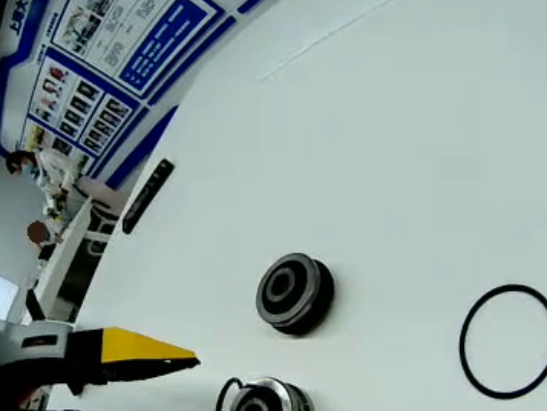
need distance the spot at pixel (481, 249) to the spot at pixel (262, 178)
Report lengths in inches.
~8.2 inches
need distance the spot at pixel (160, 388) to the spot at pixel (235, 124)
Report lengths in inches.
~13.7 inches
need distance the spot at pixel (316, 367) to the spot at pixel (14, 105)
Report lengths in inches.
~148.1 inches
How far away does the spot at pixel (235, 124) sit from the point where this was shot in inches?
~17.6 inches
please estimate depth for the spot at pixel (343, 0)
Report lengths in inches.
~18.1 inches
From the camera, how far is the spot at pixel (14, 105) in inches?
~98.7 inches
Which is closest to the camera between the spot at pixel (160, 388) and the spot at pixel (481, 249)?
the spot at pixel (481, 249)
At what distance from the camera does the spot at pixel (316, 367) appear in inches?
~5.7 inches
